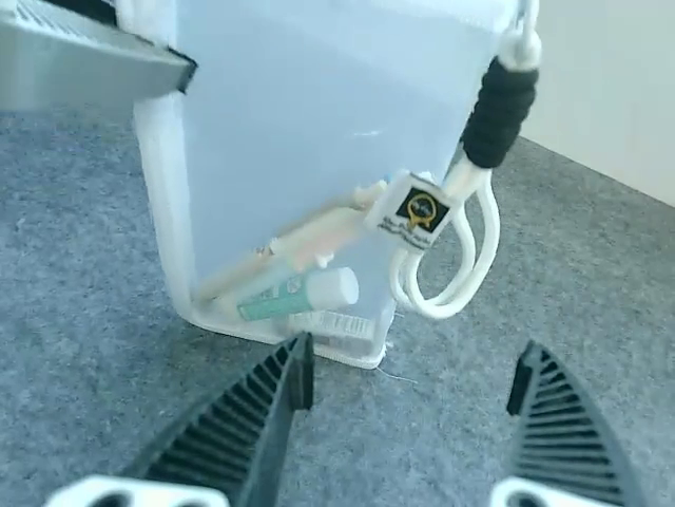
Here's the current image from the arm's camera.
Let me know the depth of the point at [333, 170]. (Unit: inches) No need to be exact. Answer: 8 in.
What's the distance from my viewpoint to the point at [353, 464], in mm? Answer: 255 mm.
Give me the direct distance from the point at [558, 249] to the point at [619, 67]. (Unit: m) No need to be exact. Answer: 0.17 m.
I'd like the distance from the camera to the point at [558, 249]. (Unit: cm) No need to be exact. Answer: 39 cm.
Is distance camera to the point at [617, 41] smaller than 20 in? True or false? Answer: True.
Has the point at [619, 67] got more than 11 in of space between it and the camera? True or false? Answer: True.
